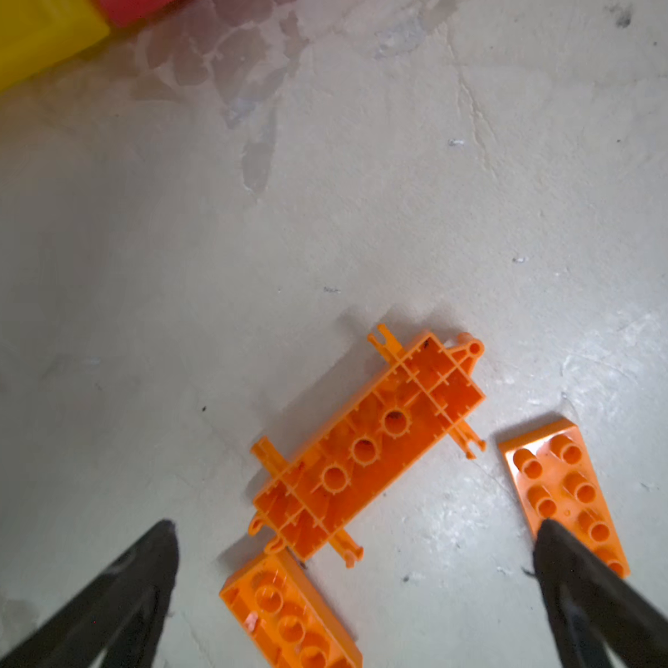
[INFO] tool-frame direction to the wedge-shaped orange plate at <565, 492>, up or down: down
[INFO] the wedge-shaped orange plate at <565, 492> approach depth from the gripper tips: 4.6 cm
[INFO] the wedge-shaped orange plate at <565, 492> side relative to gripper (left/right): right
